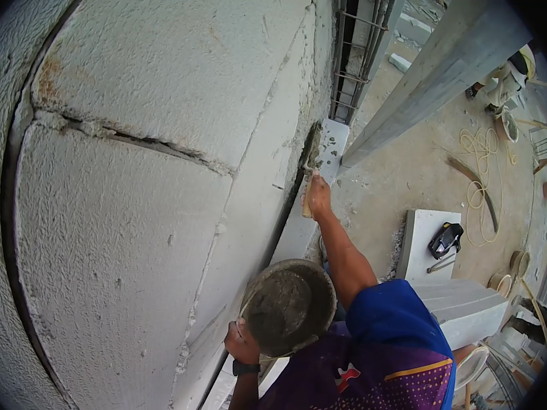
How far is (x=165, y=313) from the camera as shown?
0.530 ft

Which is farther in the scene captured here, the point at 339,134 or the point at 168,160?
the point at 339,134

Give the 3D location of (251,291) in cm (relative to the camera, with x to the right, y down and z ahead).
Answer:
(-5.2, 20.9, 47.4)

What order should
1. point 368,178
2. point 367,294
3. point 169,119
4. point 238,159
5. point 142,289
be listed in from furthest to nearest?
point 368,178 > point 367,294 > point 238,159 > point 142,289 > point 169,119

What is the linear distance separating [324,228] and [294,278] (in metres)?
0.224

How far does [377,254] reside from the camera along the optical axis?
1235 millimetres

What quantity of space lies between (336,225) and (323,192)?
0.103 metres

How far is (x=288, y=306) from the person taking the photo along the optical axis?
604 mm

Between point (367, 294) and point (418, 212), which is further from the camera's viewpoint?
point (418, 212)

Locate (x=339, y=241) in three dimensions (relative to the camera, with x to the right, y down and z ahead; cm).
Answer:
(15.4, 8.4, 46.6)

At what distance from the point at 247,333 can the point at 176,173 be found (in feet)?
1.477

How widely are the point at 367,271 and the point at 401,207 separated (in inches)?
40.48

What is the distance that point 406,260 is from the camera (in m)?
1.042

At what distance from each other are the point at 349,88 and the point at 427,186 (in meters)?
0.941

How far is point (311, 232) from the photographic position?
0.695 meters

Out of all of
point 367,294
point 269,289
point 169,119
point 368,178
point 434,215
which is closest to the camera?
point 169,119

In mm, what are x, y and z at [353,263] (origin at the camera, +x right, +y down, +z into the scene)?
(172, 124, 416)

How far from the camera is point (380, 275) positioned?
1.228 meters

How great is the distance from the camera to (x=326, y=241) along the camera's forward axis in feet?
1.636

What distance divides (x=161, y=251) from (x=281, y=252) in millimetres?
599

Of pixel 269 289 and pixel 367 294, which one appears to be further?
pixel 269 289

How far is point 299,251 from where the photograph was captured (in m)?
0.694

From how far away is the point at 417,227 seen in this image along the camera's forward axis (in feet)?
3.273
